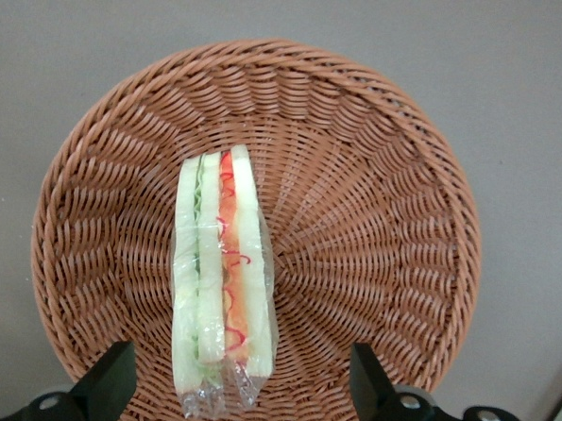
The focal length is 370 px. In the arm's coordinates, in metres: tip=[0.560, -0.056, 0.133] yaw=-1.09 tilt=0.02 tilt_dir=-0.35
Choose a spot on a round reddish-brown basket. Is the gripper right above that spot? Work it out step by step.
Round reddish-brown basket: pixel (366, 195)
Spot straight below the gripper: (247, 335)
Error right in the image ≈ 0.084 m
Error up in the image ≈ 0.061 m
Image right, in the arm's axes = (cos(yaw), sin(yaw)) = (cos(-1.09), sin(-1.09)) = (0.462, -0.887)
Image up, in the arm's axes = (-sin(yaw), cos(yaw)) = (0.887, 0.462)
Move = error right · image right + error up · image up = 0.084 · (0.462, -0.887) + 0.061 · (0.887, 0.462) = (0.093, -0.046) m
Goal = tip + move = (0.560, -0.056) + (0.093, -0.046) = (0.653, -0.102) m
Length of the move = √(0.093² + (-0.046)²) = 0.104 m
Lined up (within 0.02 m)? 0.104 ≥ 0.02, so no
